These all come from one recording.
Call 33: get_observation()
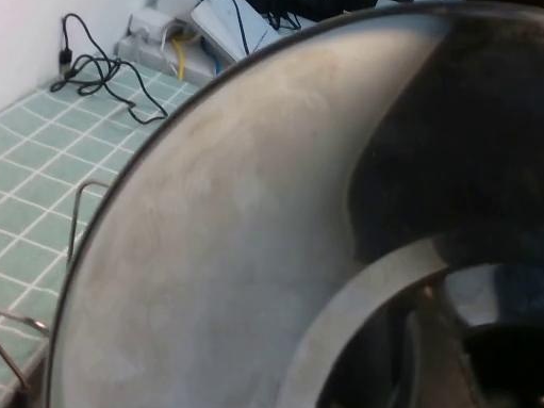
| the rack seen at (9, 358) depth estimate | 50.1 cm |
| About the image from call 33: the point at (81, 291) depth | 14.1 cm |
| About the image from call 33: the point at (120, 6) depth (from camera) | 89.8 cm |
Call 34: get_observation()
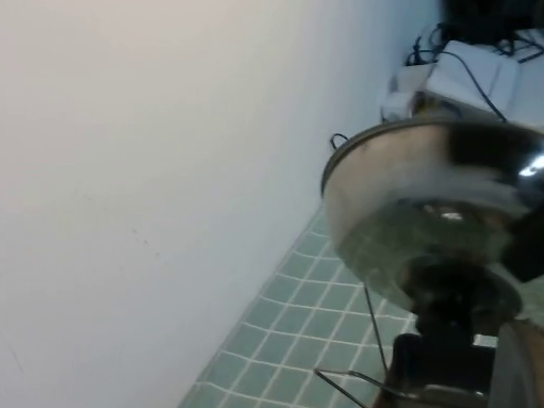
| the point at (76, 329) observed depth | 57.5 cm |
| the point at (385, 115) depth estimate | 113.6 cm |
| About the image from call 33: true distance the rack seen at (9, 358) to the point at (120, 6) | 55.6 cm |
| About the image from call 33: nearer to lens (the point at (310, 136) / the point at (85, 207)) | The point at (310, 136) |
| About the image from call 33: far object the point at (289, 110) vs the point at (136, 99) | The point at (136, 99) |
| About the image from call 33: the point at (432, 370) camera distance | 8.9 cm |
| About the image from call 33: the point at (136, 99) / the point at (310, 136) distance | 74.1 cm |
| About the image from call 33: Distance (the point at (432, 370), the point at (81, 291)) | 8.2 cm |
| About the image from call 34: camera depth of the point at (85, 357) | 59.1 cm |
